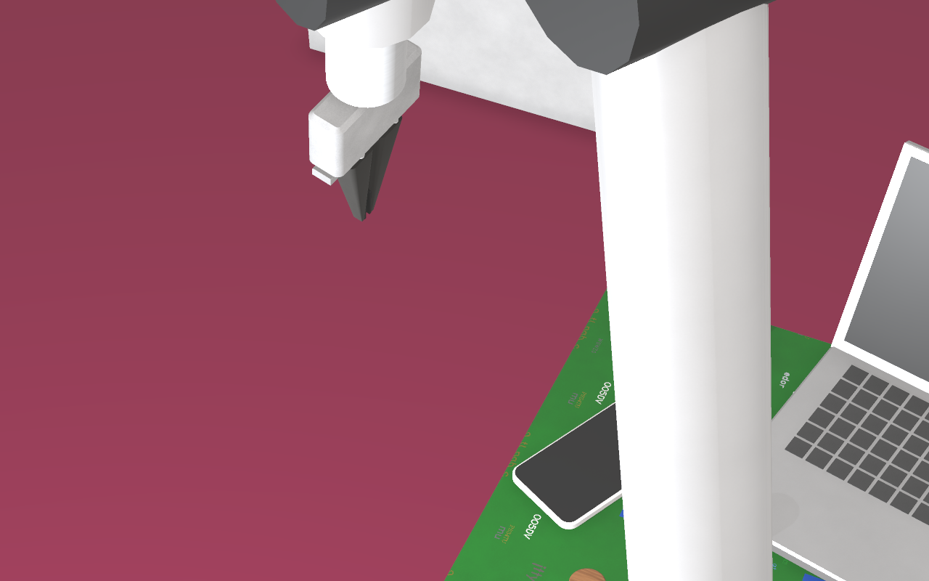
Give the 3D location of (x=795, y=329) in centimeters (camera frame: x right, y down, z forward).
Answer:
(42.7, 5.0, 255.7)

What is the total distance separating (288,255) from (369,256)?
0.110 m

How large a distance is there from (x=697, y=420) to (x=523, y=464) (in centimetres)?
67.4

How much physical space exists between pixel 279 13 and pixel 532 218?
1.919 feet

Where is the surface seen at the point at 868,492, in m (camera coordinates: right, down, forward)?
(0.320, 0.159, 1.566)

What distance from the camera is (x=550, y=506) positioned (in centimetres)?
156.4

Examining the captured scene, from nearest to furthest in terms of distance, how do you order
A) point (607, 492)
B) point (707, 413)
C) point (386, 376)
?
point (707, 413) → point (607, 492) → point (386, 376)

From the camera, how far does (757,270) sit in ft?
2.921

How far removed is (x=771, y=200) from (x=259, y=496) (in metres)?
0.837

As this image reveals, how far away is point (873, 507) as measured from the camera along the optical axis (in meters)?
1.555

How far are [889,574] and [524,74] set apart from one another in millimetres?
1411

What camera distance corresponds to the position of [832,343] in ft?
5.484

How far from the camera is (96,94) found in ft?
9.482

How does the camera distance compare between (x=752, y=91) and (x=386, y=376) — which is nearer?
(x=752, y=91)

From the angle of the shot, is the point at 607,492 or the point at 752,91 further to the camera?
the point at 607,492

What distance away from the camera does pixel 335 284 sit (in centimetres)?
262.2

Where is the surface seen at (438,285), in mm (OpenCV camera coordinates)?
(-34, -6, 2618)

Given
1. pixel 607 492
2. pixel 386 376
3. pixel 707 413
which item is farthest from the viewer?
pixel 386 376

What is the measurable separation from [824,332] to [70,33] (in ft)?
4.035

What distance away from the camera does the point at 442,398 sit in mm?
2484

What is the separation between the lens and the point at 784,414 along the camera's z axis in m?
1.621

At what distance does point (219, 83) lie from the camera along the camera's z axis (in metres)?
2.905

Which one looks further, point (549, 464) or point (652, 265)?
point (549, 464)
